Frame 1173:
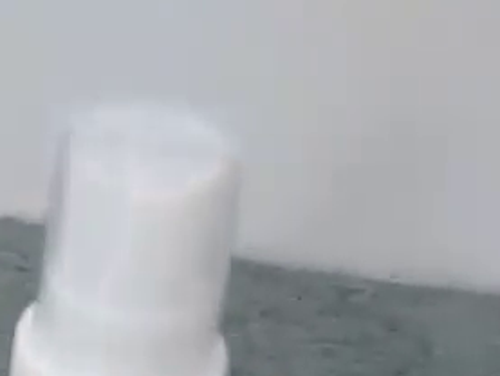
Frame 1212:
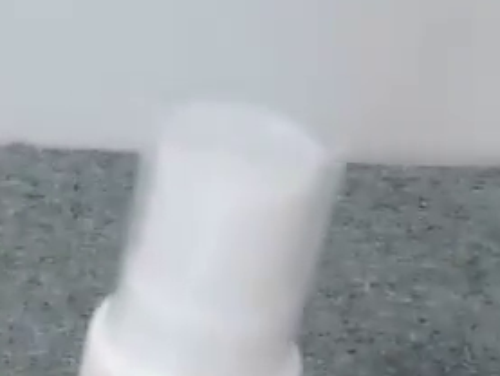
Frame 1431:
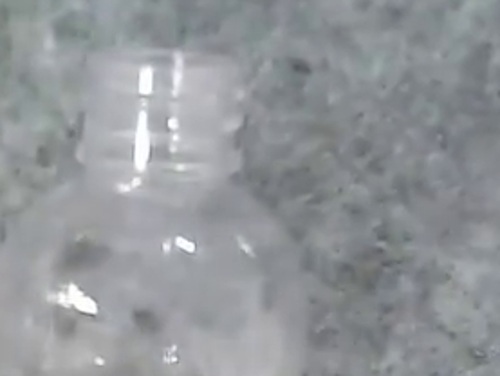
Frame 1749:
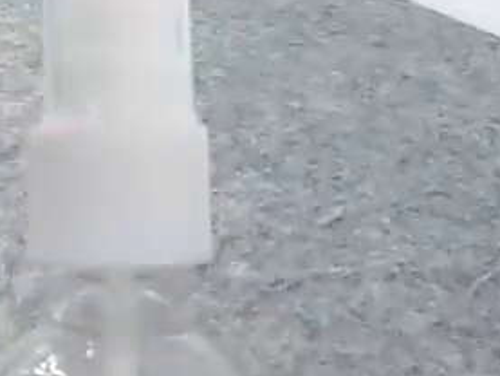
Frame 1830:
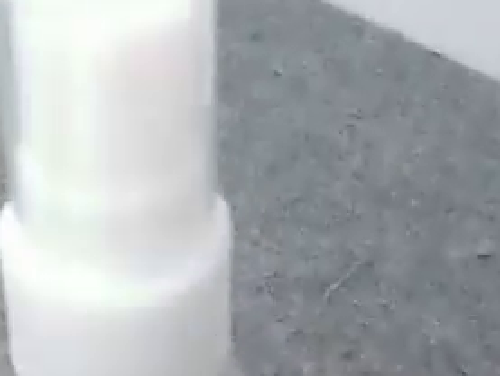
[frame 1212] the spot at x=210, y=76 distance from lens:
15.8 inches.
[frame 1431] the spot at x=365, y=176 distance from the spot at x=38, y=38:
1.8 inches.
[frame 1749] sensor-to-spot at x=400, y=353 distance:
11.2 inches.
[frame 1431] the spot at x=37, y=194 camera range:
4.1 inches.
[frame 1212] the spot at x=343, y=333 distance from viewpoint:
13.1 inches.
